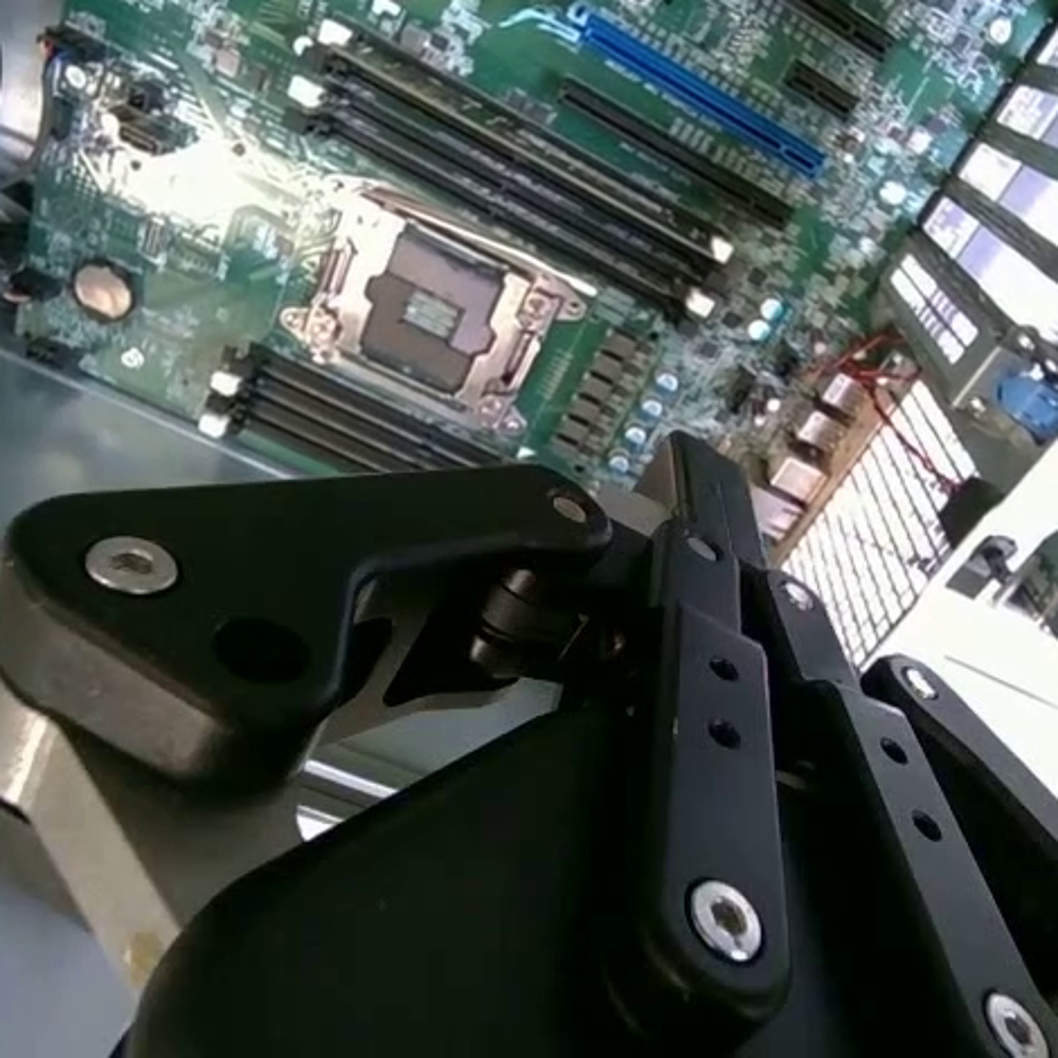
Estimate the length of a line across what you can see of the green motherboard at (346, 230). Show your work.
Actual size ≈ 32.2 cm
Opposite edges: (32, 230), (908, 230)
Size in pixels = 908 − 32 = 876 px
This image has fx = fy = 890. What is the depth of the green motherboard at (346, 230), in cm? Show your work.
Depth = focal length × actual size / size in pixels = 890 × 32.2 / 876 = 32.7 cm
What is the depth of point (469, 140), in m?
0.306
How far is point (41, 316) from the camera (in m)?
0.342
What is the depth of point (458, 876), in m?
0.064
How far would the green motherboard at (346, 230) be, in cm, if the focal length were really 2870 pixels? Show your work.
Depth = focal length × actual size / size in pixels = 2870 × 32.2 / 876 = 105.5 cm
